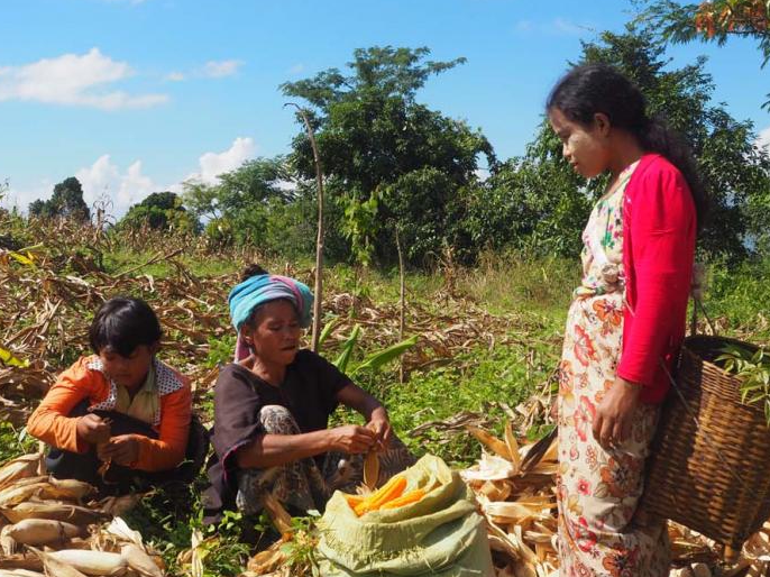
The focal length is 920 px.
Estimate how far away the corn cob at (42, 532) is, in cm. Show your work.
Edges: (3, 531), (82, 535)
Physical size ≈ 25.3 cm
Apparent size = √((82 - 3)² + (535 - 531)²) = 79 px
Distance from the camera = focal length × physical size / apparent size = 920 × 25.3 / 79 = 294.6 cm
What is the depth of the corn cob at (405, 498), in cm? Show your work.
Edges: (380, 509), (425, 492)
Physical size ≈ 13.7 cm
Apparent size = √((425 - 380)² + (509 - 492)²) = 48 px
Distance from the camera = focal length × physical size / apparent size = 920 × 13.7 / 48 = 262.6 cm
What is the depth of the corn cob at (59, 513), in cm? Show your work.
Edges: (4, 511), (101, 514)
Physical size ≈ 32.3 cm
Apparent size = √((101 - 4)² + (514 - 511)²) = 97 px
Distance from the camera = focal length × physical size / apparent size = 920 × 32.3 / 97 = 306.4 cm
